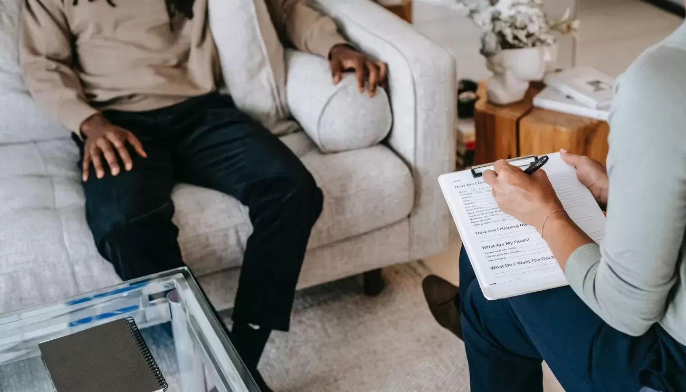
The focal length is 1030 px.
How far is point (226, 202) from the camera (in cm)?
198.6
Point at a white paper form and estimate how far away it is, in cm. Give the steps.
Pixel: (512, 238)
Edges: (461, 236), (603, 222)
Size in the image = √((603 − 461)² + (236 − 222)²) = 143 px
True size ≈ 22.3 cm
Depth = focal length × true size ÷ size in the image = 1030 × 22.3 ÷ 143 = 160.6 cm
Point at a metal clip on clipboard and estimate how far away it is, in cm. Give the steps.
Pixel: (512, 161)
Edges: (471, 171), (537, 158)
Size in the image = √((537 − 471)² + (171 − 158)²) = 67 px
True size ≈ 11.2 cm
Depth = focal length × true size ÷ size in the image = 1030 × 11.2 ÷ 67 = 172.2 cm
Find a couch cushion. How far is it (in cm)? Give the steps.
Pixel: (342, 216)
Edges: (179, 236), (409, 177)
Size in the image = √((409 − 179)² + (236 − 177)²) = 237 px
True size ≈ 47.3 cm
Depth = focal length × true size ÷ size in the image = 1030 × 47.3 ÷ 237 = 205.6 cm
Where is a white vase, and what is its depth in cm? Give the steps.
Pixel: (517, 72)
Edges: (487, 93), (556, 45)
Size in the image = √((556 − 487)² + (93 − 45)²) = 84 px
True size ≈ 18.7 cm
Depth = focal length × true size ÷ size in the image = 1030 × 18.7 ÷ 84 = 229.3 cm
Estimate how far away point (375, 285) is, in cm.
226.0
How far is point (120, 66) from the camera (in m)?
2.153
